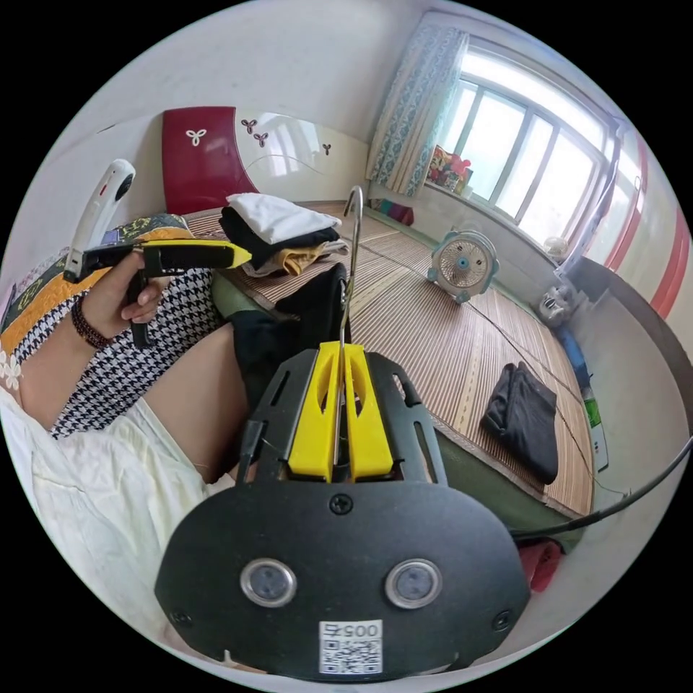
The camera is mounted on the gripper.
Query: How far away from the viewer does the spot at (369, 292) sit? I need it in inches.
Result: 29.8 in.
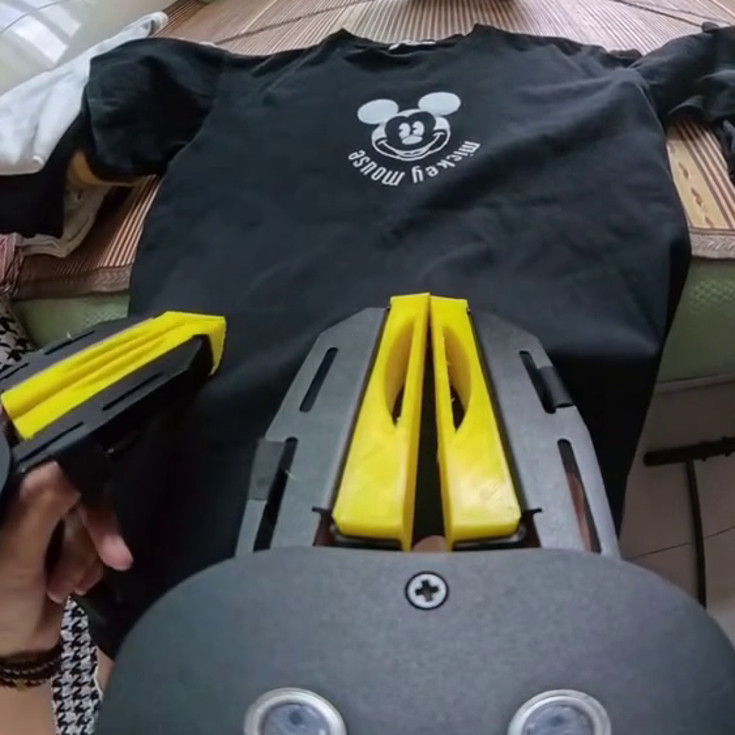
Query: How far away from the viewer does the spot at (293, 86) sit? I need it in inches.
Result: 19.0 in.
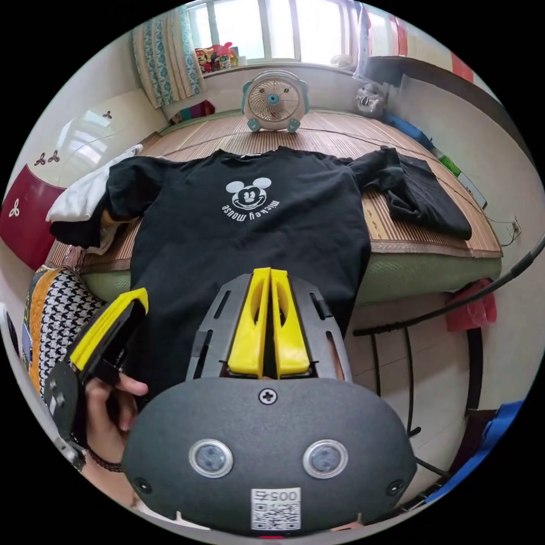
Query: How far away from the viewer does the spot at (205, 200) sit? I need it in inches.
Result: 16.9 in.
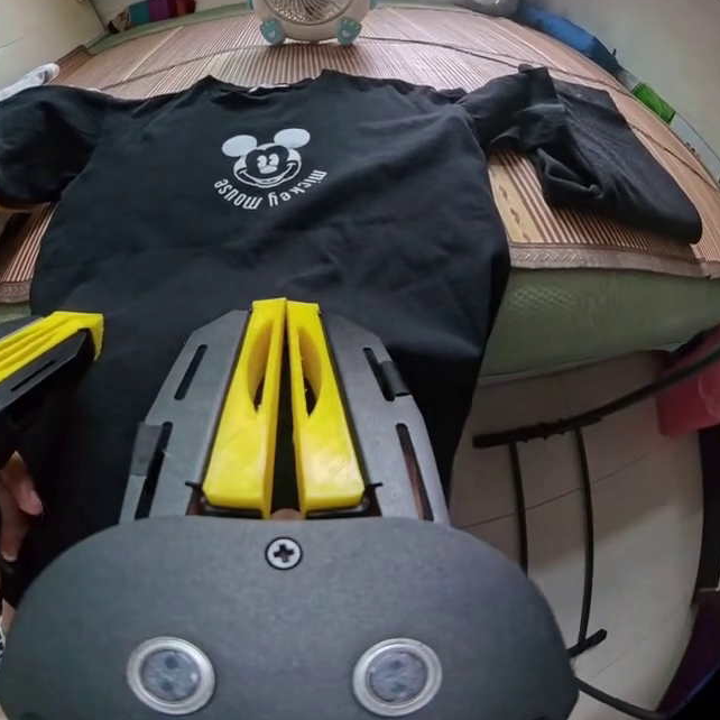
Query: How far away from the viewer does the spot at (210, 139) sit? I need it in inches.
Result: 15.5 in.
